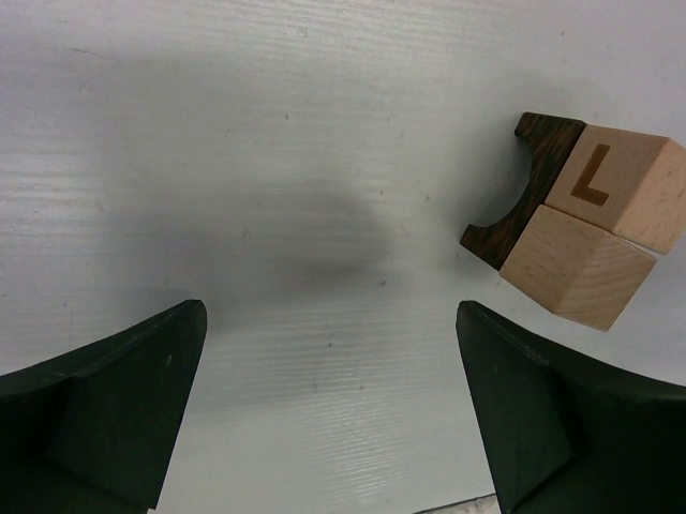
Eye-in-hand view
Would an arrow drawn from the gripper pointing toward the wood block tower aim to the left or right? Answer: right
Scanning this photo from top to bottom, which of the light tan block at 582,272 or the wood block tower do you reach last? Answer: the light tan block
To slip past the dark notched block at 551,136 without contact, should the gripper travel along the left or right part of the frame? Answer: left
